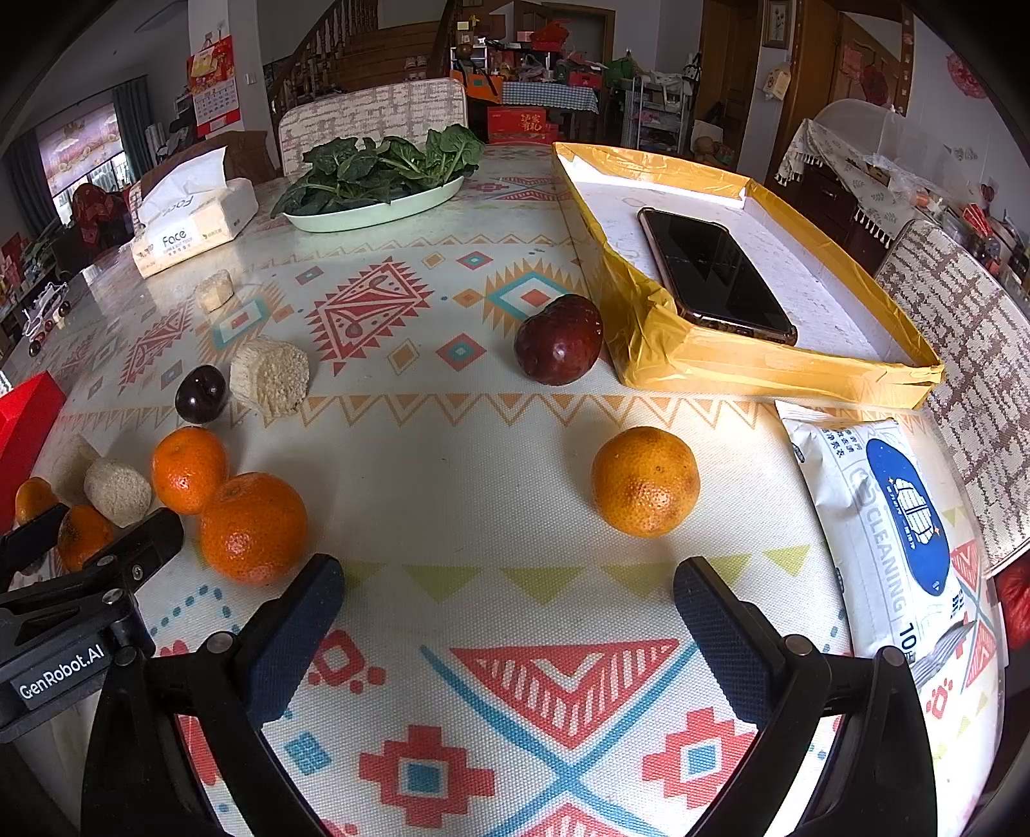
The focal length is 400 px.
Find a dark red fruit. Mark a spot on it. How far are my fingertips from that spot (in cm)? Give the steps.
Where the fingertips would meet: at (512, 553), depth: about 12.9 cm
Dark red fruit: at (559, 341), depth: about 14.0 cm
Forward = object depth - fingertip depth = 14.0 - 12.9 = 1.1 cm
Right of the fingertips: about 1.7 cm
Down from the fingertips: about -7.4 cm
Distance = sqrt(forward^2 + right^2 + down^2) = sqrt(1.1^2 + 1.7^2 + (-7.4)^2) = 7.7 cm
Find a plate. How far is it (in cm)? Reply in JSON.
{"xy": [366, 216], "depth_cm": 25.5}
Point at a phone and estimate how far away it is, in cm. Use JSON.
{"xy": [716, 289], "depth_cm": 19.2}
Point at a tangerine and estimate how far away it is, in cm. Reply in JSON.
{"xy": [255, 518], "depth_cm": 9.4}
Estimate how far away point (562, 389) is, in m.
0.161
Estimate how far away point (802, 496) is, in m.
0.129
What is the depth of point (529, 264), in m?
0.224
